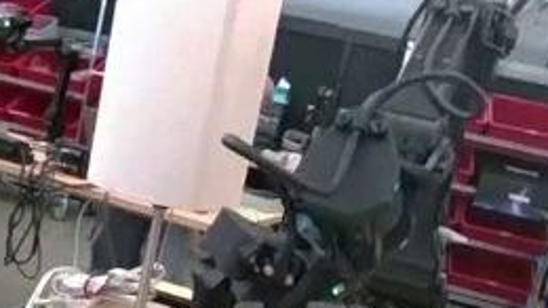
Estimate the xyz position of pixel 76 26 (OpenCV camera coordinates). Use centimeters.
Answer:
(-136.0, -86.6, 469.4)

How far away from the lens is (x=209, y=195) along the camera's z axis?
25.45 inches

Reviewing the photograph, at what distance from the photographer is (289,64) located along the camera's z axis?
4742 millimetres

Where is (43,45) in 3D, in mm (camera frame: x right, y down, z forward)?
(-1553, -720, 4555)

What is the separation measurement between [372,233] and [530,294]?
408.1 cm

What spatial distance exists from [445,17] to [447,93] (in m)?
0.088

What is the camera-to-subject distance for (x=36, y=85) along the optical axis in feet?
14.852

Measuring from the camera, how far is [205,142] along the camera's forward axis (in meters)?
0.630

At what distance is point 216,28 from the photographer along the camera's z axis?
615mm

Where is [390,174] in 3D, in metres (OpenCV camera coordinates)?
(0.071, 0.013, 0.426)

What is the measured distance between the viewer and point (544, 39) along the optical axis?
472.0cm

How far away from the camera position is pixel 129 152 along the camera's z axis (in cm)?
62.9

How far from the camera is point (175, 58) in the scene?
61.4 centimetres

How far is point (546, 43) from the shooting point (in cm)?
471.4
